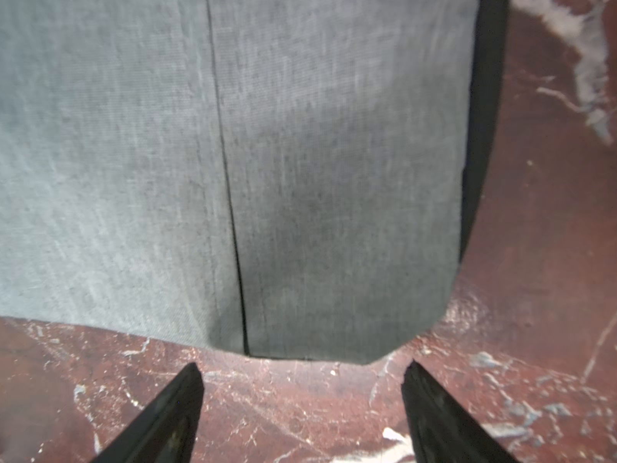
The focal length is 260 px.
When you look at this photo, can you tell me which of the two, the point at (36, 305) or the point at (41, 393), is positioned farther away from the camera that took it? The point at (41, 393).
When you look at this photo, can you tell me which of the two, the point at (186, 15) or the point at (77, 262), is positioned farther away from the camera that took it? The point at (77, 262).
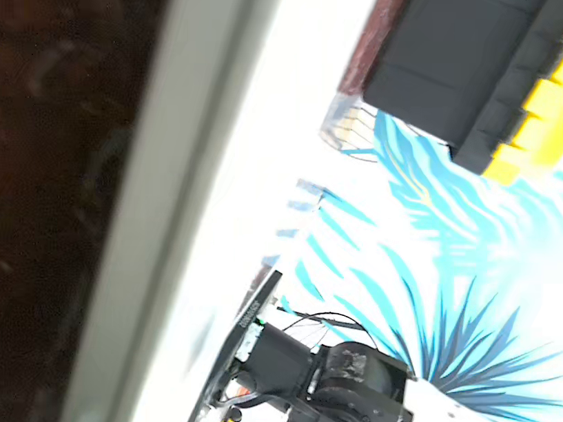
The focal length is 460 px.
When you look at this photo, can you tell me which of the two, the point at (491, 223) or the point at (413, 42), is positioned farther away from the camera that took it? The point at (491, 223).
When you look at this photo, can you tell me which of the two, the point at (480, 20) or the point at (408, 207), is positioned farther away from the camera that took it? The point at (408, 207).
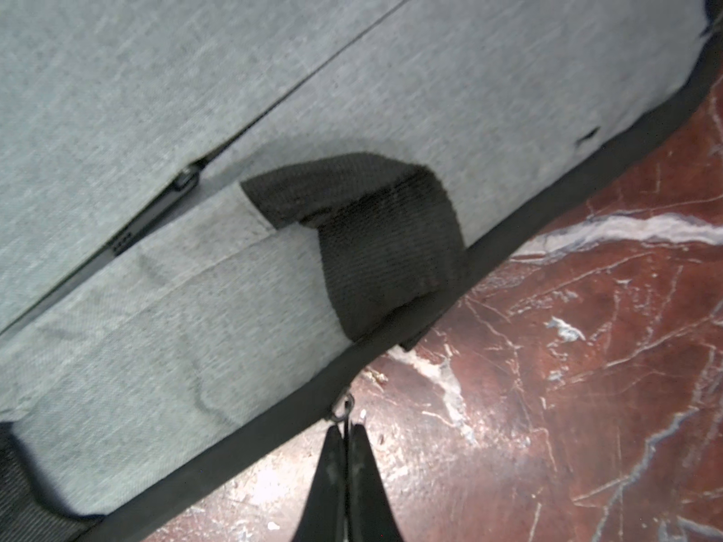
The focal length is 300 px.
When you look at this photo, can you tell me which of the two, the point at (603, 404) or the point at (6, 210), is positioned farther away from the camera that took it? The point at (603, 404).
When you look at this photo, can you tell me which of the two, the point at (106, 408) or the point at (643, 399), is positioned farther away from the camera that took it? The point at (643, 399).
